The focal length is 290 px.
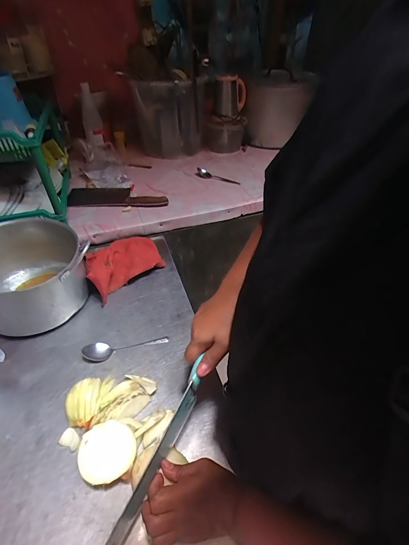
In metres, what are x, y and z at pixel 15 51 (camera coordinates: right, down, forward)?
(-0.601, -0.703, 0.936)

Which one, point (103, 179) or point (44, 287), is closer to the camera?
point (44, 287)

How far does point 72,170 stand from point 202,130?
0.516 m

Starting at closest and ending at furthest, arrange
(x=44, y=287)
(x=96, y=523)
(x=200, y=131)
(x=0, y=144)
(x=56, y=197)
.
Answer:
(x=96, y=523)
(x=44, y=287)
(x=0, y=144)
(x=56, y=197)
(x=200, y=131)

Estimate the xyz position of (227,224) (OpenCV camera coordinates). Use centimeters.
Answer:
(6.9, -14.8, 90.6)

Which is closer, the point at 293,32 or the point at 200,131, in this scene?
the point at 200,131

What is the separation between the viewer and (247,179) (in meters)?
1.013

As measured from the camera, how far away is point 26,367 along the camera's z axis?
1.759 feet

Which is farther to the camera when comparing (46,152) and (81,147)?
(81,147)

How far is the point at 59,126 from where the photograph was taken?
1.187 metres

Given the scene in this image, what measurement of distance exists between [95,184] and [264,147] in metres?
0.684

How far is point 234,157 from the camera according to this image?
46.40 inches

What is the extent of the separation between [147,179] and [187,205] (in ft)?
0.729

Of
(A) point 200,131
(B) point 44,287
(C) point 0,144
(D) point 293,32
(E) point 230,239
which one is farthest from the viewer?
(D) point 293,32

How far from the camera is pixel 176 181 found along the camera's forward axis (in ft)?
3.302

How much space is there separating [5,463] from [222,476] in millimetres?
318

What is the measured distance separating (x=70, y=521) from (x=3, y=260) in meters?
0.523

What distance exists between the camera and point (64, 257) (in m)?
0.750

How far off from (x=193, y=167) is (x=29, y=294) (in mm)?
755

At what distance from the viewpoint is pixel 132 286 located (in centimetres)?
68.4

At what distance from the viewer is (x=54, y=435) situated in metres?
0.451

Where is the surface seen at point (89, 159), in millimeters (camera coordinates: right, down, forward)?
(-422, -416, 1081)

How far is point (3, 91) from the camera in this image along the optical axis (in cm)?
73.0
